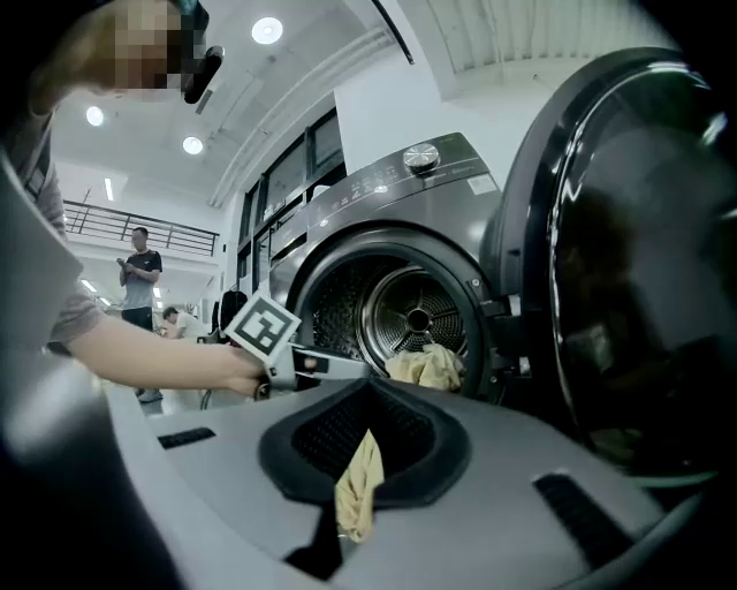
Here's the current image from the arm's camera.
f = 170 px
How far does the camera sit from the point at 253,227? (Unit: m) 3.18
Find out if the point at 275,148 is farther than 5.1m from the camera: Nope
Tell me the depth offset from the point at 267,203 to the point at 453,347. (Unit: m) -2.60
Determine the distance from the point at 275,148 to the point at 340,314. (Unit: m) 4.46
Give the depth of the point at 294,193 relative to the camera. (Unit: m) 2.43
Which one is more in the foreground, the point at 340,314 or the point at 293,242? point at 293,242
